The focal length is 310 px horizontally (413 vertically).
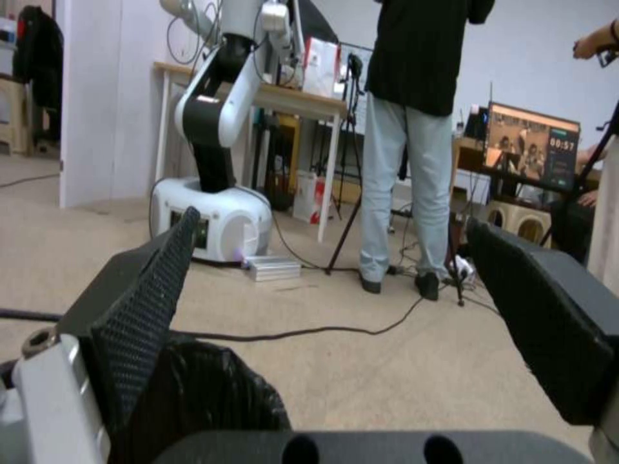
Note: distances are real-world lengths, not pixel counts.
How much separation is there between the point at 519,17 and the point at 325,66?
10.635 ft

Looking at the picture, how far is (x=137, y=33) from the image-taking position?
1.806m

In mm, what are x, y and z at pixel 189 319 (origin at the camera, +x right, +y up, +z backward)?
(-355, -193, -925)

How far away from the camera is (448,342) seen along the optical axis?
1.118m

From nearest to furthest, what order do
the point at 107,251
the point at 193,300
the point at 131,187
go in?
the point at 193,300 < the point at 107,251 < the point at 131,187

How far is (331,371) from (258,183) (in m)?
2.312

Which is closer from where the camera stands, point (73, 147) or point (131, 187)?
point (73, 147)

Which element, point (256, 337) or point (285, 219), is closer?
point (256, 337)

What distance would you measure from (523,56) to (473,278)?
311.5cm

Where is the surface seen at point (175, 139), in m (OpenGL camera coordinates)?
(-1.021, 0.527, -2.375)

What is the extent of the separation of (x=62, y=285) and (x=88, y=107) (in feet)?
3.279

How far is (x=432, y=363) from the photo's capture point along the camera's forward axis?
3.160ft

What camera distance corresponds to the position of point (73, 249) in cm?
119.2

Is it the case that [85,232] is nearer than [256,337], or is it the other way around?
[256,337]

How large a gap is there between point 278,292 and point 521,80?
159.32 inches

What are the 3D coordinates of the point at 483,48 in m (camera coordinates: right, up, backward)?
(2.125, 1.696, -3.823)

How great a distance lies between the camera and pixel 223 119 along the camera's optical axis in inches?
47.13

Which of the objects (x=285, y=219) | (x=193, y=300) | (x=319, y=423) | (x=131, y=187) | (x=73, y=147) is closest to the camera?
(x=319, y=423)

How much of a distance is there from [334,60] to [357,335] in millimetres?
1362

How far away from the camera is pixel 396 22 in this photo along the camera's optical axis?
1.225 metres

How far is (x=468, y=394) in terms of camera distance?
2.818ft

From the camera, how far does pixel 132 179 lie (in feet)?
6.574

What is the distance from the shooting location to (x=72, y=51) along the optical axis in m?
1.514
